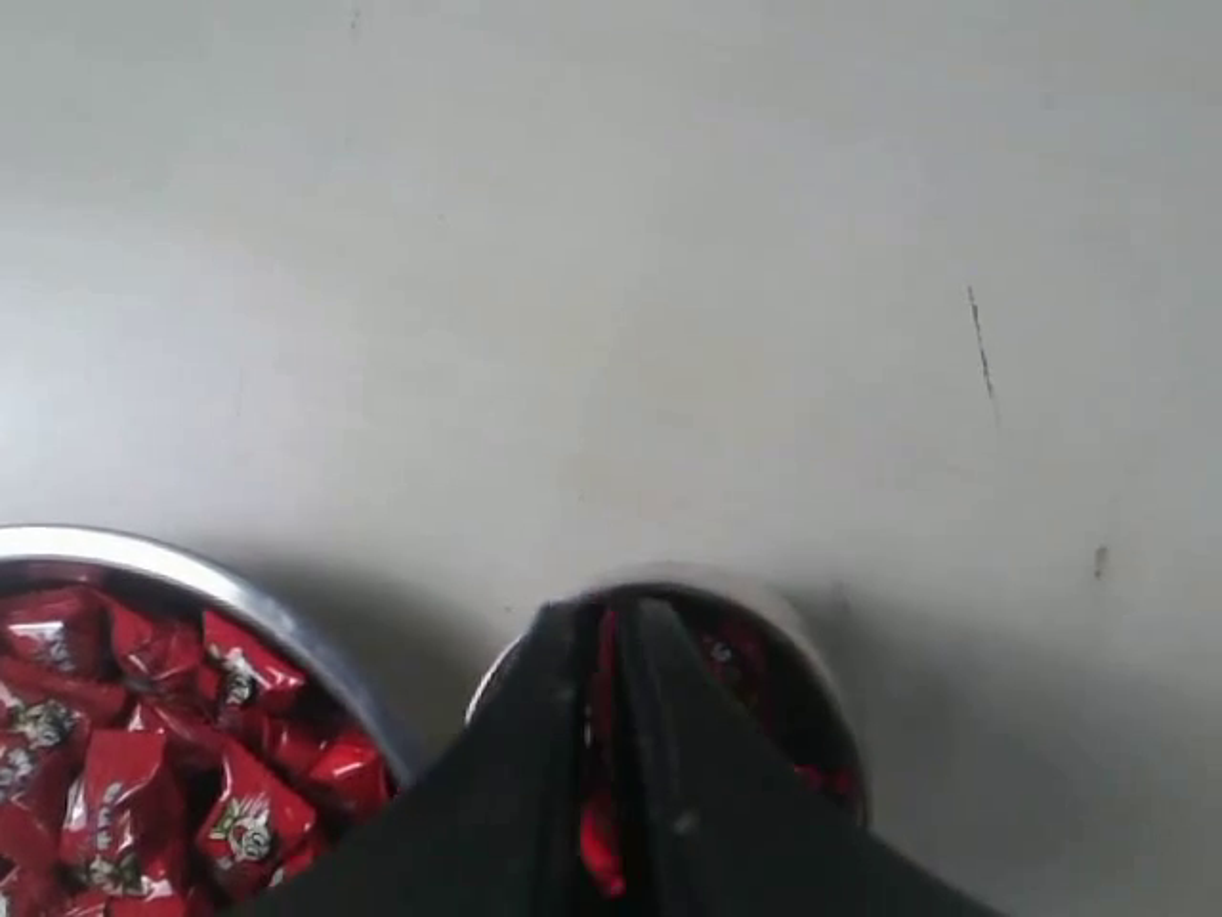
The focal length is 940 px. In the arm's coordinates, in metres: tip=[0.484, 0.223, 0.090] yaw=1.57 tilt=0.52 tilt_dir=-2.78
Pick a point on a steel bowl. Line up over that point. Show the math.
Steel bowl: at (41, 554)
Going straight down, the gripper lands at: (688, 606)
Error right in the picture ≈ -0.146 m
Error up in the picture ≈ 0.011 m
Picture right, in the arm's axes = (cos(yaw), sin(yaw)) = (cos(1.57), sin(1.57)) = (0.001, 1.000)
Picture up, in the arm's axes = (-sin(yaw), cos(yaw)) = (-1.000, 0.001)
Move = error right × picture right + error up × picture up = -0.146 × (0.001, 1.000) + 0.011 × (-1.000, 0.001) = (-0.011, -0.146) m
Target = tip + move = (0.484, 0.223) + (-0.011, -0.146) = (0.473, 0.077) m
Length of the move = √((-0.011)² + (-0.146)²) = 0.146 m
Lined up to begin with (within 0.02 m)? 0.146 ≥ 0.02, so no
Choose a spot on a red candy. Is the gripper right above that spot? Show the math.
Red candy: at (260, 820)
Going straight down, the gripper lands at: (688, 606)
Error right in the picture ≈ -0.095 m
Error up in the picture ≈ -0.048 m
Picture right, in the arm's axes = (cos(yaw), sin(yaw)) = (cos(1.57), sin(1.57)) = (0.001, 1.000)
Picture up, in the arm's axes = (-sin(yaw), cos(yaw)) = (-1.000, 0.001)
Move = error right × picture right + error up × picture up = -0.095 × (0.001, 1.000) + (-0.048) × (-1.000, 0.001) = (0.048, -0.095) m
Target = tip + move = (0.484, 0.223) + (0.048, -0.095) = (0.532, 0.128) m
Length of the move = √(0.048² + (-0.095)²) = 0.106 m
Lined up (within 0.02 m)? 0.106 ≥ 0.02, so no
